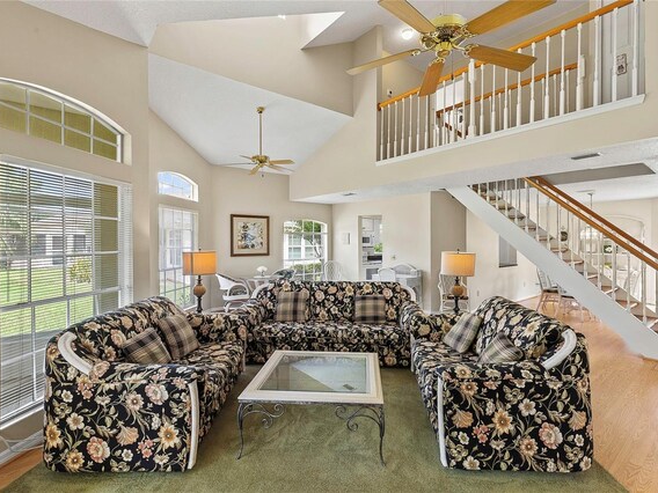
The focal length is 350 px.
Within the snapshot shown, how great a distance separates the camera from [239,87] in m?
4.81

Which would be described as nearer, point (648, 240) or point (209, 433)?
point (209, 433)

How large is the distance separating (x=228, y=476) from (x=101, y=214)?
242cm

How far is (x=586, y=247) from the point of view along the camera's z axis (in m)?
8.81

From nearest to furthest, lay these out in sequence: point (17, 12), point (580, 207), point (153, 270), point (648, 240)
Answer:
point (17, 12) < point (580, 207) < point (153, 270) < point (648, 240)

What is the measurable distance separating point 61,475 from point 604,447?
11.5 ft

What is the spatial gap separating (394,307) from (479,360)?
164cm

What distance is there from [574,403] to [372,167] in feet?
14.3

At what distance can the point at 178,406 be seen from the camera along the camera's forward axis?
209 centimetres

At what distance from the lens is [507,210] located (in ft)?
16.2

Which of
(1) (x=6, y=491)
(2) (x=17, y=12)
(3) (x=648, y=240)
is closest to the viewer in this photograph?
(1) (x=6, y=491)

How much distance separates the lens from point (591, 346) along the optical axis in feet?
15.0

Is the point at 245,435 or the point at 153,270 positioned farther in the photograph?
the point at 153,270

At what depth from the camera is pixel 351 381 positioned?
2563 mm

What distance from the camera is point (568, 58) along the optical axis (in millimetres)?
5584

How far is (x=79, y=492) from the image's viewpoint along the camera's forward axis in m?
2.02

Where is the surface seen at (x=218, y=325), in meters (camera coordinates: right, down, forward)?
(-1.08, 0.78, 3.49)

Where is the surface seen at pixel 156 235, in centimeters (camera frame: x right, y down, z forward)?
(-262, -17, 545)

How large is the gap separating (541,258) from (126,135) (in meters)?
5.07

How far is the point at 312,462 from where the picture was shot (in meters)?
2.23

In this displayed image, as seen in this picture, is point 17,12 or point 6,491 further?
point 17,12

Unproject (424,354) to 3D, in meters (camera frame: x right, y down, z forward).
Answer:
(0.82, 0.93, 2.97)

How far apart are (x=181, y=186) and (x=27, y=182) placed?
377cm
